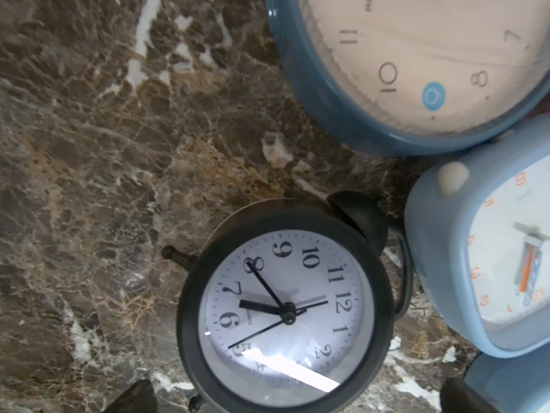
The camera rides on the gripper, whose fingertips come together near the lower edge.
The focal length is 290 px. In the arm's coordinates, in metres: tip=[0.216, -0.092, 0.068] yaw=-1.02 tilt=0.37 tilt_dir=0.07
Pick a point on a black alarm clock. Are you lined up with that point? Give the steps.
Black alarm clock: pixel (288, 311)
Spot straight below the gripper: (286, 354)
Offset right in the image ≈ 0.001 m
Offset up in the image ≈ 0.017 m
Image right, in the arm's axes = (cos(yaw), sin(yaw)) = (cos(-1.02), sin(-1.02)) = (0.523, -0.852)
Image up, in the arm's axes = (-sin(yaw), cos(yaw)) = (0.852, 0.523)
Move = offset right · image right + offset up · image up = 0.001 · (0.523, -0.852) + 0.017 · (0.852, 0.523) = (0.015, 0.008) m
Target = tip + move = (0.216, -0.092) + (0.015, 0.008) = (0.231, -0.084) m
Distance to move = √(0.015² + 0.008²) = 0.017 m
Lined up (within 0.02 m)? 0.017 < 0.02, so yes
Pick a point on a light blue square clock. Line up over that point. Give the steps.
Light blue square clock: pixel (522, 218)
Spot straight below the gripper: (286, 354)
Offset right in the image ≈ 0.105 m
Offset up in the image ≈ 0.051 m
Image right, in the arm's axes = (cos(yaw), sin(yaw)) = (cos(-1.02), sin(-1.02)) = (0.523, -0.852)
Image up, in the arm's axes = (-sin(yaw), cos(yaw)) = (0.852, 0.523)
Move = offset right · image right + offset up · image up = 0.105 · (0.523, -0.852) + 0.051 · (0.852, 0.523) = (0.098, -0.063) m
Target = tip + move = (0.216, -0.092) + (0.098, -0.063) = (0.314, -0.155) m
Distance to move = √(0.098² + (-0.063)²) = 0.117 m
Lined up before moving (within 0.02 m)? 0.117 ≥ 0.02, so no
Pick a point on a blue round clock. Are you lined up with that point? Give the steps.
Blue round clock: pixel (419, 62)
Spot straight below the gripper: (286, 354)
Offset right in the image ≈ 0.054 m
Offset up in the image ≈ 0.110 m
Image right, in the arm's axes = (cos(yaw), sin(yaw)) = (cos(-1.02), sin(-1.02)) = (0.523, -0.852)
Image up, in the arm's axes = (-sin(yaw), cos(yaw)) = (0.852, 0.523)
Move = offset right · image right + offset up · image up = 0.054 · (0.523, -0.852) + 0.110 · (0.852, 0.523) = (0.122, 0.012) m
Target = tip + move = (0.216, -0.092) + (0.122, 0.012) = (0.338, -0.080) m
Distance to move = √(0.122² + 0.012²) = 0.123 m
Lined up (within 0.02 m)? 0.123 ≥ 0.02, so no
